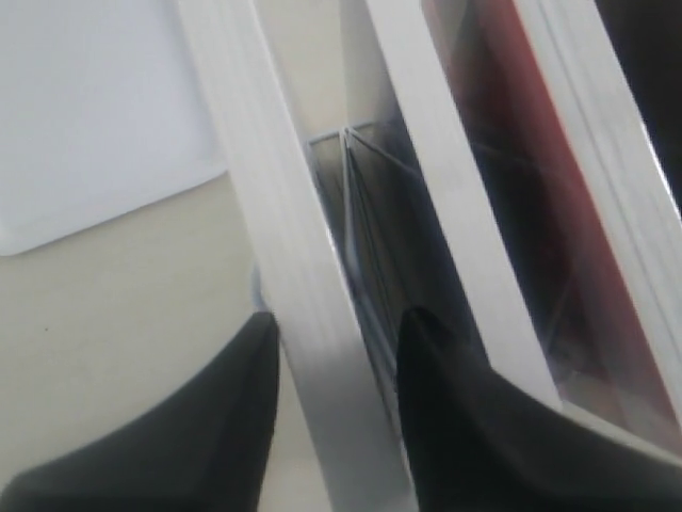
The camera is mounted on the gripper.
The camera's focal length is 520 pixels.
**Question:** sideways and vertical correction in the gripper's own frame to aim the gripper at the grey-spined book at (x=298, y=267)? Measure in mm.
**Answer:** Left by 11 millimetres / up by 23 millimetres.

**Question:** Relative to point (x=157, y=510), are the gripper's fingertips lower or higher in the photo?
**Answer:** Higher.

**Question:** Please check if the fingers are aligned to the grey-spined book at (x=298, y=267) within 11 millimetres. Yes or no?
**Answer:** No.

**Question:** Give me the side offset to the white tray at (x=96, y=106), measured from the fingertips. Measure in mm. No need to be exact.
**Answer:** Left by 165 millimetres.

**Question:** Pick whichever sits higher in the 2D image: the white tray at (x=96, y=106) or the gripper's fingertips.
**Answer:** The white tray at (x=96, y=106).

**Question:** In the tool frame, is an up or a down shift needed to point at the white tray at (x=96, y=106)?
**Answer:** Up.

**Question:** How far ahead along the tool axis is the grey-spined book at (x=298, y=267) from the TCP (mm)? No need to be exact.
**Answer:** ~6 millimetres.

